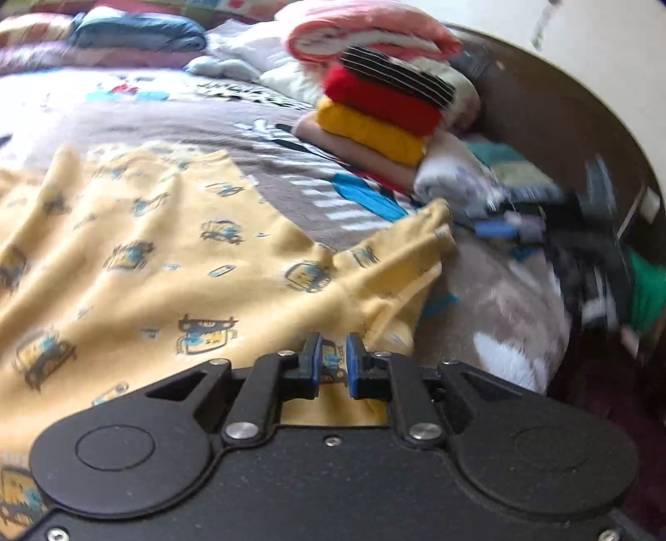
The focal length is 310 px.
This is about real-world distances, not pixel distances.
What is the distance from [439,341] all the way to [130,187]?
0.923 feet

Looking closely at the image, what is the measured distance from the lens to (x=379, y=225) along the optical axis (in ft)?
1.082

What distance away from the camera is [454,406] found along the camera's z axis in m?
0.074

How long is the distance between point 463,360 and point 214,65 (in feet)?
3.573

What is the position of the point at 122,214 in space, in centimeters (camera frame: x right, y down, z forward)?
(-15.9, -4.0, 19.0)

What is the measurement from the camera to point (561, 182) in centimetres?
78.7

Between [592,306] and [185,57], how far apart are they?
1.362 meters

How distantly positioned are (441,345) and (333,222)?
0.154m

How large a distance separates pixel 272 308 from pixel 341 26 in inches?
37.11

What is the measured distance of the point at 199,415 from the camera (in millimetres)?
64

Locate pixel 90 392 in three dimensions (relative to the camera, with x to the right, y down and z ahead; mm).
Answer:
(-109, 56, 97)

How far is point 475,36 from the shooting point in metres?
0.925

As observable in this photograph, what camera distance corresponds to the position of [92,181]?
20.6 centimetres

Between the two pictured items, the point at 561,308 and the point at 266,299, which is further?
the point at 561,308

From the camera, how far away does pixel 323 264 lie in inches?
9.28

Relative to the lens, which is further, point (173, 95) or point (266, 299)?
point (173, 95)

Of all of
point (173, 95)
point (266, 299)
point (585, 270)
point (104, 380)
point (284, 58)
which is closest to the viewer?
point (104, 380)

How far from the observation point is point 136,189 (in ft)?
0.727

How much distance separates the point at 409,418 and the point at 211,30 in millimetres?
1731

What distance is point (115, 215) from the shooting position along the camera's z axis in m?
0.185

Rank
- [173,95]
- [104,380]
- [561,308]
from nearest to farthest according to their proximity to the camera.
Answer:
[104,380] < [561,308] < [173,95]

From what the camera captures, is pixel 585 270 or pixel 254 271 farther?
pixel 585 270

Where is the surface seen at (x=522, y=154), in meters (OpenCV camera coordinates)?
(0.624, -0.379, 0.854)
